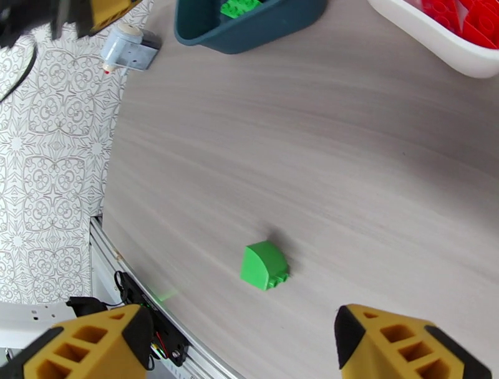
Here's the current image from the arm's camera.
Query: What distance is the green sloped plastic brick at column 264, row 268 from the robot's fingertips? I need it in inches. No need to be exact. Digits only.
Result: 5
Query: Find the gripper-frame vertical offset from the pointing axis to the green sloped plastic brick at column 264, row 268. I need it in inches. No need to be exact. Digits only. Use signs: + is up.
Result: -3
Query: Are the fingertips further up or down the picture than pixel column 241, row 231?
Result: down
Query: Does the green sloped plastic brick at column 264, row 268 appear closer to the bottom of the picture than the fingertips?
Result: no
